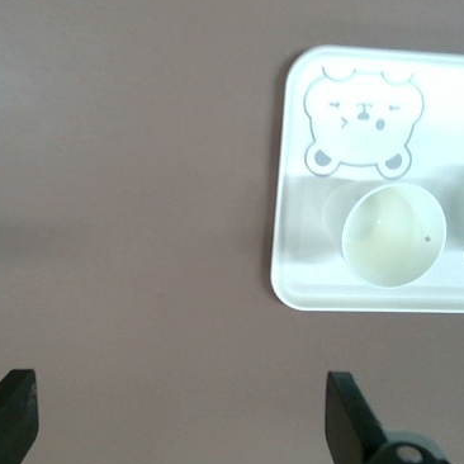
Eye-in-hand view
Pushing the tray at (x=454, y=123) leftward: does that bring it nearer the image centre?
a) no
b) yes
b
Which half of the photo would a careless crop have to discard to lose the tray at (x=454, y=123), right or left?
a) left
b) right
b
